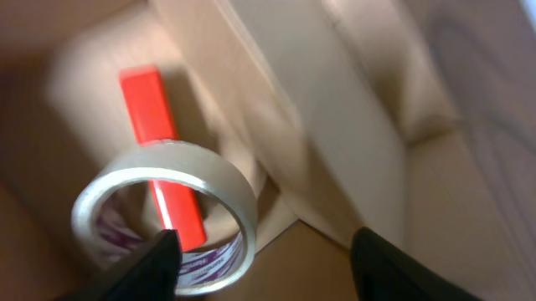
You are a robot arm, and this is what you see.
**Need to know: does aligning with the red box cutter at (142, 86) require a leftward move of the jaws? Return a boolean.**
true

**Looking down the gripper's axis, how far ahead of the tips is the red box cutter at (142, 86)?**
8.2 cm

